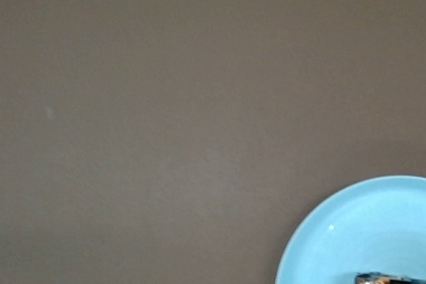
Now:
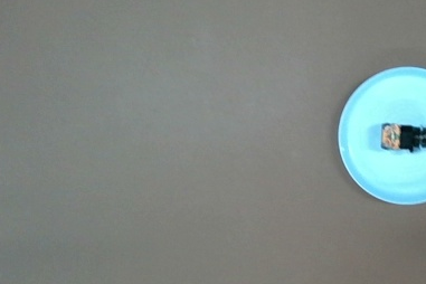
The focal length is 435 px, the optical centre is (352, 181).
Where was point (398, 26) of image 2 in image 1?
[392, 105]
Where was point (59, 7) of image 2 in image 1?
out of view
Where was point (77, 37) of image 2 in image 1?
out of view
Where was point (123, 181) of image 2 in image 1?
out of view
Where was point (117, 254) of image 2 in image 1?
out of view
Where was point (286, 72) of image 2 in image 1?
[197, 171]
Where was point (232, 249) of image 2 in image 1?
out of view
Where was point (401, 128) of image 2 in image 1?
out of view
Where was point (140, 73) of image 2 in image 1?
out of view
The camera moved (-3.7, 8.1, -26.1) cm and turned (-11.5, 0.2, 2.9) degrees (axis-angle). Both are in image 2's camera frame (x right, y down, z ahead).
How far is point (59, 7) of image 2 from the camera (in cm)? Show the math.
In image 1: out of view, so can't triangulate
Estimated depth ≈ 60.1 cm
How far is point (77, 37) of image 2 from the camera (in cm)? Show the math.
In image 1: out of view, so can't triangulate
Estimated depth ≈ 60.6 cm
